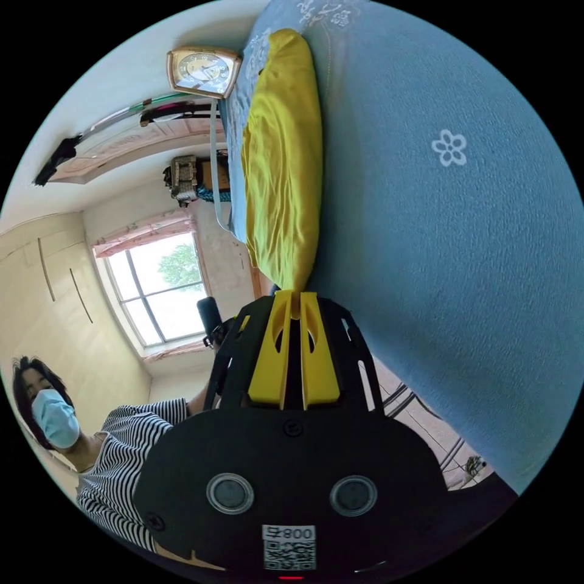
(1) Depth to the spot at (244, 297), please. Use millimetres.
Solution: About 4804 millimetres
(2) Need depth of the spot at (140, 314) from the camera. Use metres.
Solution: About 4.000 metres
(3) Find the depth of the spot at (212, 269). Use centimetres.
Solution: About 416.3 centimetres
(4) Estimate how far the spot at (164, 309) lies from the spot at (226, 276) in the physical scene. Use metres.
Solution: About 2.265 metres
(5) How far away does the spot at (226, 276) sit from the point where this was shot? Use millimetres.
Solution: About 4381 millimetres
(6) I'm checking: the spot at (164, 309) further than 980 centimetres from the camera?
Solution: No
